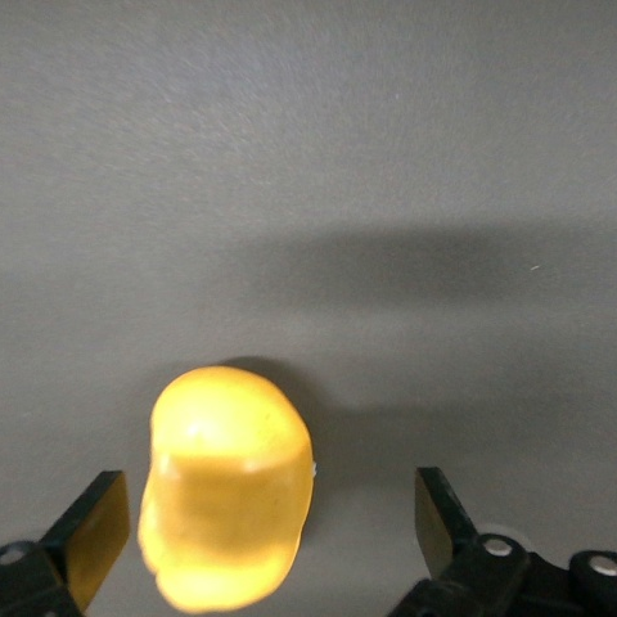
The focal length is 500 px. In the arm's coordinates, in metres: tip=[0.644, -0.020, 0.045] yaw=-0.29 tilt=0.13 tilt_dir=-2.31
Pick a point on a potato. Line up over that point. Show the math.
Potato: pixel (225, 489)
Spot straight below the gripper: (277, 485)
Error right in the image ≈ -0.018 m
Error up in the image ≈ 0.001 m
Image right, in the arm's axes = (cos(yaw), sin(yaw)) = (cos(-0.29), sin(-0.29)) = (0.958, -0.286)
Image up, in the arm's axes = (-sin(yaw), cos(yaw)) = (0.286, 0.958)
Move = error right × image right + error up × image up = -0.018 × (0.958, -0.286) + 0.001 × (0.286, 0.958) = (-0.017, 0.006) m
New position = tip + move = (0.644, -0.020) + (-0.017, 0.006) = (0.627, -0.014) m
Length of the move = √((-0.017)² + 0.006²) = 0.018 m
Lined up before the move (within 0.02 m)? 0.018 < 0.02, so yes
